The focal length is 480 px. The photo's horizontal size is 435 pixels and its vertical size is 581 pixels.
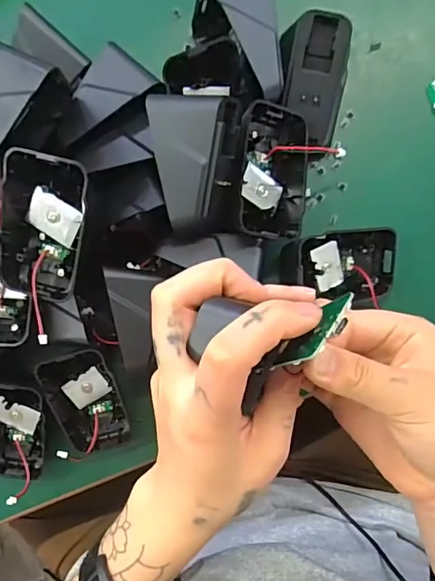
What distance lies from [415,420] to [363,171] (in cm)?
17.7

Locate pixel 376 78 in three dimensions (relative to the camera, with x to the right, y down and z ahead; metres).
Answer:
(0.097, -0.122, 0.333)

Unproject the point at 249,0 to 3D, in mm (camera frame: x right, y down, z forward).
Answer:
(17, -146, 298)

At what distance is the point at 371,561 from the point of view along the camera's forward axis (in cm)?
32.5

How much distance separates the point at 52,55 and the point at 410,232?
0.764ft

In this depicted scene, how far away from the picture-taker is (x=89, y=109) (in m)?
0.292

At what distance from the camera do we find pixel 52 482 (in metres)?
0.314

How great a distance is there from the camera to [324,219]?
32.5 cm

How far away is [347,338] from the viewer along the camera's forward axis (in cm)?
23.0

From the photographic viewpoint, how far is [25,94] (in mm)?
252

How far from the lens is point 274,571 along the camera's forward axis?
310 millimetres

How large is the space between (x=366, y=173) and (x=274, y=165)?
6.3 cm

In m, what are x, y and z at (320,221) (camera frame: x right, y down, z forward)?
(0.066, -0.038, 0.325)

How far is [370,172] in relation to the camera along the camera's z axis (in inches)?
12.97

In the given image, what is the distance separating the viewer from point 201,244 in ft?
0.958

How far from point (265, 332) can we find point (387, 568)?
26.8 cm
